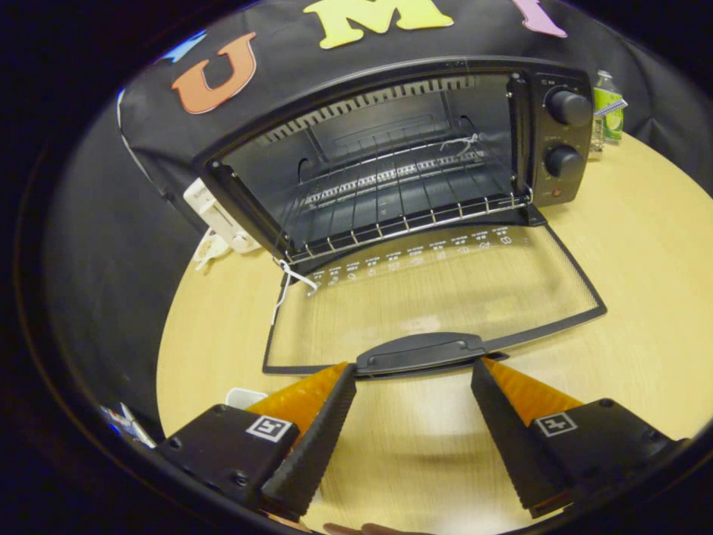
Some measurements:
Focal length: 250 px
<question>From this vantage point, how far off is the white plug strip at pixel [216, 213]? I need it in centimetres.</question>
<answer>about 31 cm</answer>
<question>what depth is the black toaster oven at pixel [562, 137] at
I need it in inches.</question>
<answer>about 5 in</answer>
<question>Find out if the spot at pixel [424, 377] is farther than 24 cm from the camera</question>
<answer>no</answer>
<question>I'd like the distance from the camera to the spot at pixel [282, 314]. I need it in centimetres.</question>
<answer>about 28 cm</answer>
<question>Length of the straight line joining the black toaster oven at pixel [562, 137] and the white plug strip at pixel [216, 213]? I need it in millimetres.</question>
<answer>about 411 mm</answer>
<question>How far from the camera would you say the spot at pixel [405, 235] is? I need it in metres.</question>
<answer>about 0.22 m</answer>
